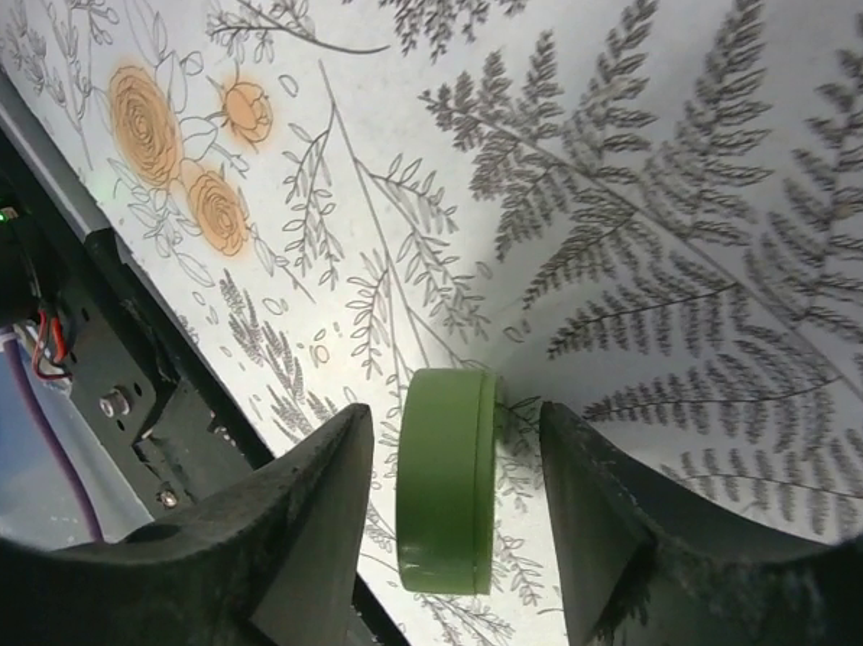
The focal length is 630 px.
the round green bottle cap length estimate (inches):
1.9
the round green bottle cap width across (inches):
0.8
